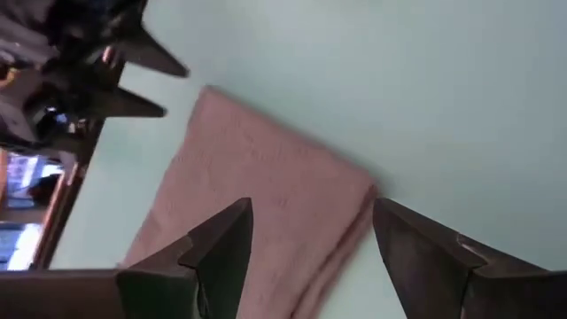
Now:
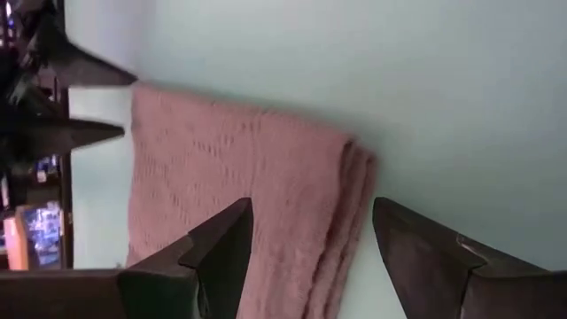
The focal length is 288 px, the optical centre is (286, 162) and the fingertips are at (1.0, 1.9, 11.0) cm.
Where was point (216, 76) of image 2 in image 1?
[280, 108]
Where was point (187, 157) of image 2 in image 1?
[239, 161]
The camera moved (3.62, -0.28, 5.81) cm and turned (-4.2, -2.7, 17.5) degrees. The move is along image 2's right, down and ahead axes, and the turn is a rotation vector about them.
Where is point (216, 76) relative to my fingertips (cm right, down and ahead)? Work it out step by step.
In image 1: (280, 108)
Lens distortion: small
Corrected for the turn = (280, 108) rotated by (4.2, 2.7, -17.5) degrees = (274, 89)
Disparity in x = 274 − 216 = 58 px
Pixels from centre = 274 − 286 = -12 px
Depth = (focal length × move right − pixels from centre × move ahead) ÷ disparity = (288 × 3.62 − (-12) × 5.81) ÷ 58 = (1042.56 − (-69.72)) ÷ 58 = 1112.28 ÷ 58 = 19.2 cm
Right of the camera = (x − centre x) × depth ÷ focal length = (216 − 286) × 19.2 ÷ 288 = -4.7 cm
Down from the camera = (y − centre y) × depth ÷ focal length = (76 − 162) × 19.2 ÷ 288 = -5.7 cm
From the fingertips = (right, down, depth) − fingertips = (-4.7, -5.7, 19.2) − (1.0, 1.9, 11.0) = (-5.7, -7.6, 8.2) cm
Would the fingertips close on that exact spot? no
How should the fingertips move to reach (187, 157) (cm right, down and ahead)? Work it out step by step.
In image 1: (239, 161)
Lens distortion: small
Corrected for the turn = (239, 161) rotated by (4.2, 2.7, -17.5) degrees = (251, 152)
Disparity in x = 251 − 187 = 64 px
Pixels from centre = 251 − 286 = -35 px
Depth = (focal length × move right − pixels from centre × move ahead) ÷ disparity = (288 × 3.62 − (-35) × 5.81) ÷ 64 = (1042.56 − (-203.35)) ÷ 64 = 1245.91 ÷ 64 = 19.5 cm
Right of the camera = (x − centre x) × depth ÷ focal length = (187 − 286) × 19.5 ÷ 288 = -6.7 cm
Down from the camera = (y − centre y) × depth ÷ focal length = (157 − 162) × 19.5 ÷ 288 = -0.3 cm
From the fingertips = (right, down, depth) − fingertips = (-6.7, -0.3, 19.5) − (1.0, 1.9, 11.0) = (-7.7, -2.2, 8.5) cm
Would the fingertips close on that exact spot? no
